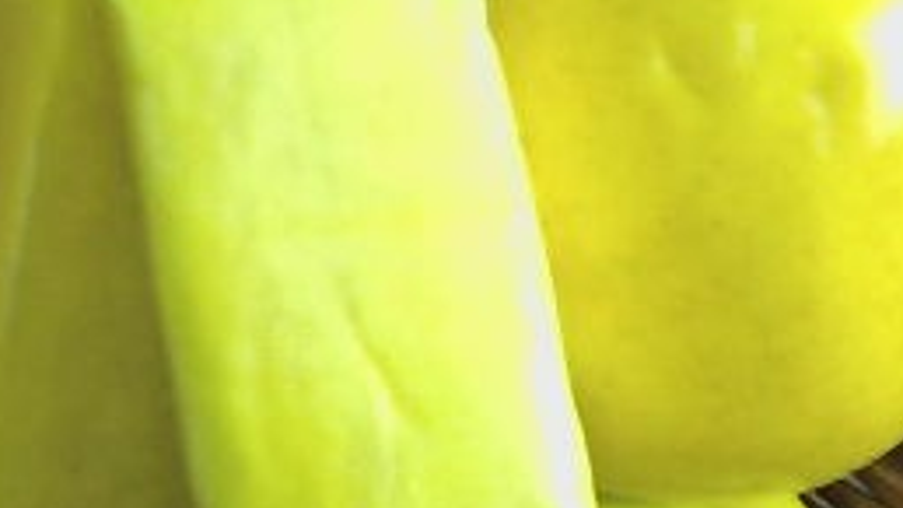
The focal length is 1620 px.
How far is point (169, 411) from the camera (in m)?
0.132
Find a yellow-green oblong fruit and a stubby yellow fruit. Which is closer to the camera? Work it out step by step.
Yellow-green oblong fruit: pixel (386, 446), depth ≈ 11.2 cm
Stubby yellow fruit: pixel (768, 33), depth ≈ 15.4 cm
Depths: 11.2 < 15.4
Closer to the camera: yellow-green oblong fruit
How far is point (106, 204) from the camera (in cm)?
13.0
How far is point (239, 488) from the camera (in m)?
0.113
